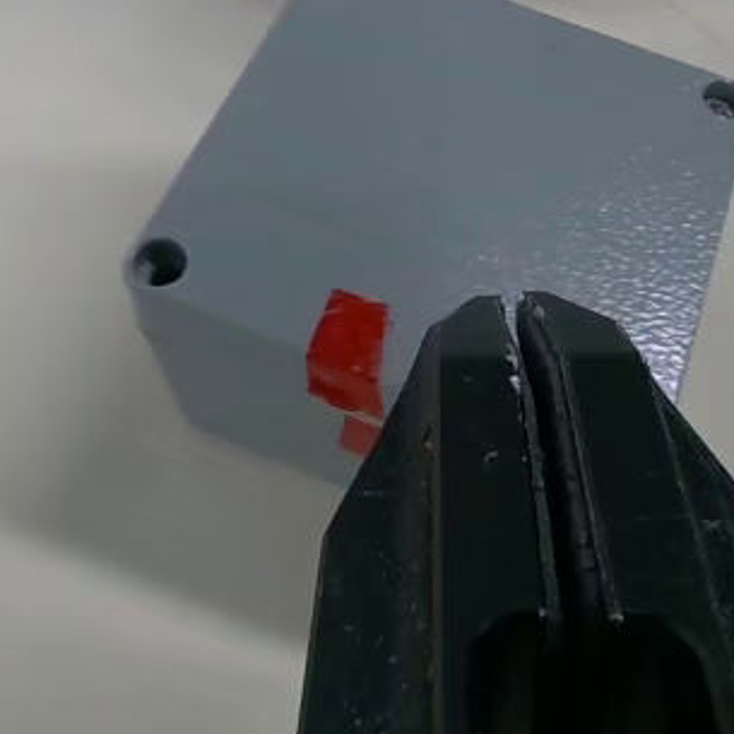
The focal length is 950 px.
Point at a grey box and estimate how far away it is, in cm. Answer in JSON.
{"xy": [434, 193], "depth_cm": 13.6}
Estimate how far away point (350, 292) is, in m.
0.127
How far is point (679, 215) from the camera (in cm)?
13.8
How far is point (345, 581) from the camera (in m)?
0.062
